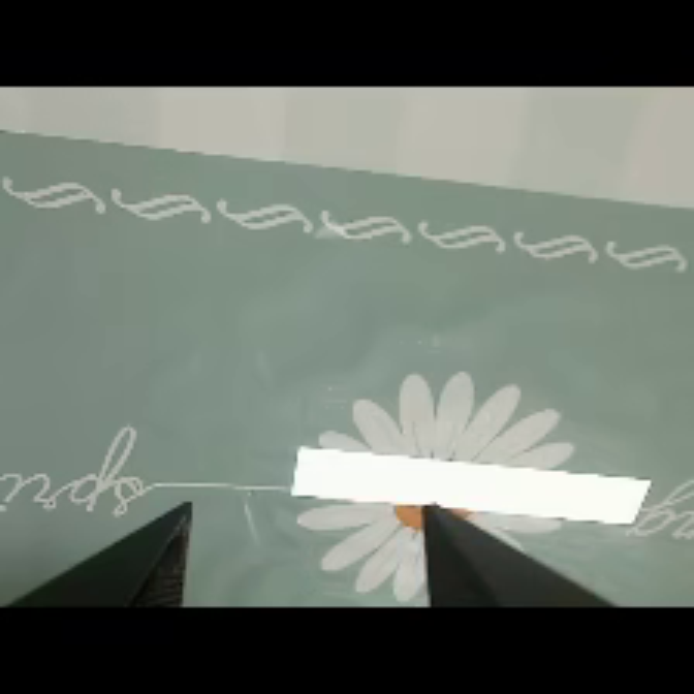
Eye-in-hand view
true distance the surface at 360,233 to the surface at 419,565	16.6 centimetres
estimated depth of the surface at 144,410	27.8 centimetres
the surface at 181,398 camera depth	27.7 centimetres
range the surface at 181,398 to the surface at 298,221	8.3 centimetres
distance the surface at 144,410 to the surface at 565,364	17.0 centimetres
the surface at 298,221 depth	24.9 centimetres
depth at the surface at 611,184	25.4 centimetres
